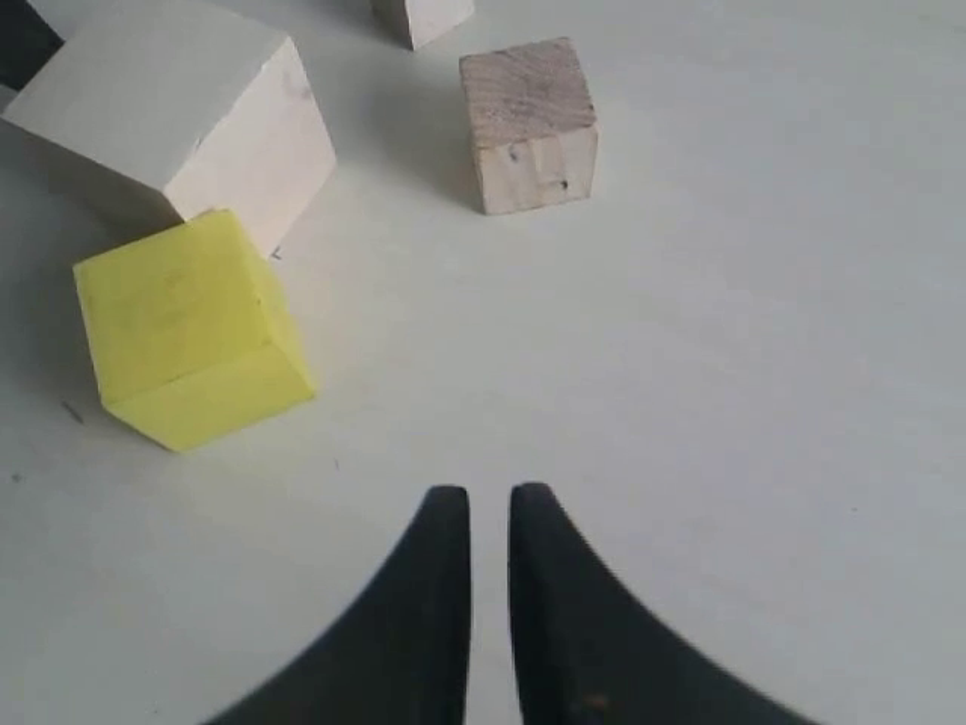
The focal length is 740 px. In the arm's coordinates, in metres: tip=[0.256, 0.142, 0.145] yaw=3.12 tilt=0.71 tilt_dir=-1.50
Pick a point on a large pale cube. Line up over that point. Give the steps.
Large pale cube: pixel (181, 114)
Spot straight below the gripper: (509, 581)
Gap right in the picture ≈ -0.116 m
Gap up in the picture ≈ 0.157 m
Picture right, in the arm's axes = (cos(yaw), sin(yaw)) = (cos(3.12), sin(3.12)) = (-1.000, 0.022)
Picture up, in the arm's axes = (-sin(yaw), cos(yaw)) = (-0.022, -1.000)
Move = gap right × picture right + gap up × picture up = -0.116 × (-1.000, 0.022) + 0.157 × (-0.022, -1.000) = (0.113, -0.160) m
Target = tip + move = (0.256, 0.142) + (0.113, -0.160) = (0.369, -0.018) m
Length of the move = √(0.113² + (-0.160)²) = 0.196 m
Lined up to begin with (within 0.02 m)? 0.196 ≥ 0.02, so no
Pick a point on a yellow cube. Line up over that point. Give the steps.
Yellow cube: pixel (189, 325)
Spot straight below the gripper: (509, 581)
Gap right in the picture ≈ -0.109 m
Gap up in the picture ≈ 0.081 m
Picture right, in the arm's axes = (cos(yaw), sin(yaw)) = (cos(3.12), sin(3.12)) = (-1.000, 0.022)
Picture up, in the arm's axes = (-sin(yaw), cos(yaw)) = (-0.022, -1.000)
Move = gap right × picture right + gap up × picture up = -0.109 × (-1.000, 0.022) + 0.081 × (-0.022, -1.000) = (0.107, -0.083) m
Target = tip + move = (0.256, 0.142) + (0.107, -0.083) = (0.363, 0.059) m
Length of the move = √(0.107² + (-0.083)²) = 0.135 m
Lined up to begin with (within 0.02 m)? 0.135 ≥ 0.02, so no
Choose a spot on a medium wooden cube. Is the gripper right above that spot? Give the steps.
Medium wooden cube: pixel (529, 121)
Spot straight below the gripper: (509, 581)
Gap right in the picture ≈ 0.008 m
Gap up in the picture ≈ 0.174 m
Picture right, in the arm's axes = (cos(yaw), sin(yaw)) = (cos(3.12), sin(3.12)) = (-1.000, 0.022)
Picture up, in the arm's axes = (-sin(yaw), cos(yaw)) = (-0.022, -1.000)
Move = gap right × picture right + gap up × picture up = 0.008 × (-1.000, 0.022) + 0.174 × (-0.022, -1.000) = (-0.012, -0.174) m
Target = tip + move = (0.256, 0.142) + (-0.012, -0.174) = (0.244, -0.032) m
Length of the move = √((-0.012)² + (-0.174)²) = 0.174 m
Lined up (within 0.02 m)? 0.174 ≥ 0.02, so no
